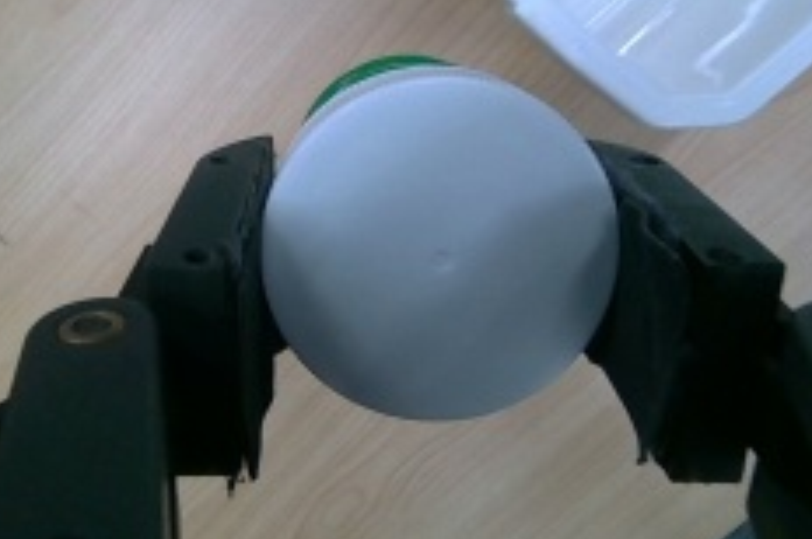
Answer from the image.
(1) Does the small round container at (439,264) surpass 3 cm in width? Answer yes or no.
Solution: yes
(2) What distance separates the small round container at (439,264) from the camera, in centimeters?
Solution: 8.9 cm
